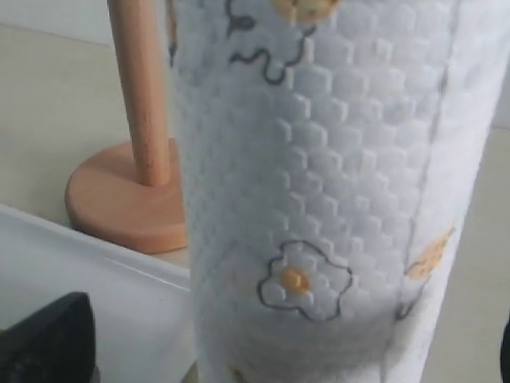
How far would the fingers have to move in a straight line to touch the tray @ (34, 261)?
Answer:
29.6cm
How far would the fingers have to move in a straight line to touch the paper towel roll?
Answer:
5.9cm
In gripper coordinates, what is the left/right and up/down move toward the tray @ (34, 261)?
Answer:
left 18.3cm; down 9.3cm
